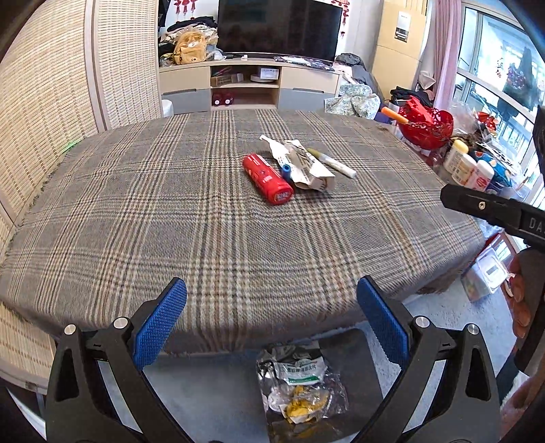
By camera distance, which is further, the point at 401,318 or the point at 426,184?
the point at 426,184

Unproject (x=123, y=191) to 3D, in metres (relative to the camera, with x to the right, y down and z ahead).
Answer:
(-0.232, -0.043, 0.265)

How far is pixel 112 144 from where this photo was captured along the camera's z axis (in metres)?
0.373

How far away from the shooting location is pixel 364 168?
0.363 meters

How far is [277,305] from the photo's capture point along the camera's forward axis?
0.181 meters

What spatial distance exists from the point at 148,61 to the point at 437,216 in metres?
1.209

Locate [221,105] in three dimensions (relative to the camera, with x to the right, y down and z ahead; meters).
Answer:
(-0.398, -0.886, 1.431)

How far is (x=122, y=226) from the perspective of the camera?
22.1 cm

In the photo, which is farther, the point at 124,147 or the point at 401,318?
the point at 124,147

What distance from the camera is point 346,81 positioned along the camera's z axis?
4.776 feet

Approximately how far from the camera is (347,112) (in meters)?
1.423

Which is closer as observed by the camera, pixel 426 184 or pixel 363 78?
pixel 426 184

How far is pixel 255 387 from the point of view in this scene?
395 mm

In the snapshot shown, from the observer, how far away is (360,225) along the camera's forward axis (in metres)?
0.260

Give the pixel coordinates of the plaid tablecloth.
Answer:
[136, 211]

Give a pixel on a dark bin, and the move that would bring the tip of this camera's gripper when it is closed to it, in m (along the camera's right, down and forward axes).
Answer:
(367, 371), offset (0.195, 0.278, 0.184)

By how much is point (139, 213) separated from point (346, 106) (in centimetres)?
166.8

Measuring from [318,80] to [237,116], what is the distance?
123.3 centimetres

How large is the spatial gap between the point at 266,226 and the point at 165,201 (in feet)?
0.473
